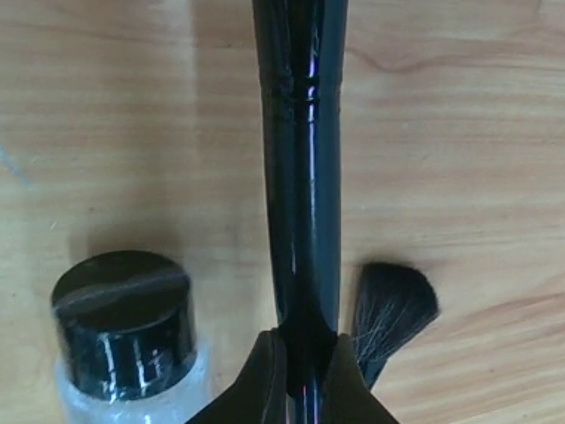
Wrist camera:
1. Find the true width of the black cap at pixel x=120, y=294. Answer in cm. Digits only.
2.7
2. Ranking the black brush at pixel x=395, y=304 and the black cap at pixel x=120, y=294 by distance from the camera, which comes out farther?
black brush
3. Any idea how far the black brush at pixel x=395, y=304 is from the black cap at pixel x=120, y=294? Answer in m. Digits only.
0.081
